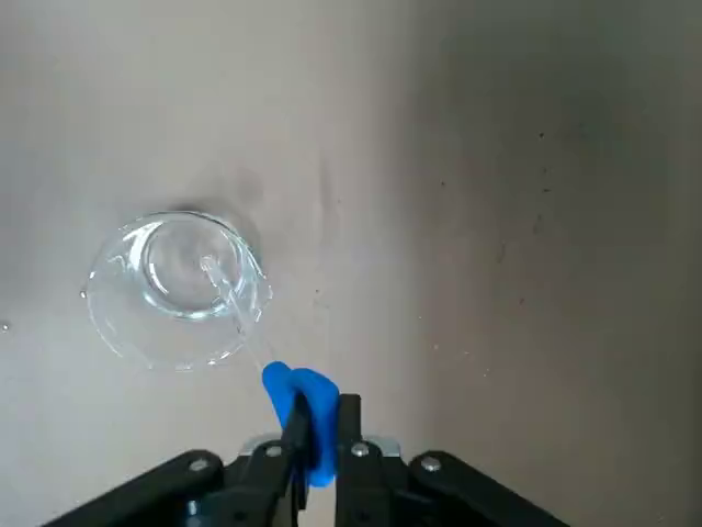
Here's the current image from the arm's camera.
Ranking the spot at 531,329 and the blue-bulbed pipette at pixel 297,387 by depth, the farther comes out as the spot at 531,329.
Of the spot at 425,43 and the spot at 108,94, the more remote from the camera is the spot at 425,43.
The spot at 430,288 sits 42 centimetres from the camera.
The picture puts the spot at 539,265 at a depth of 45 centimetres.
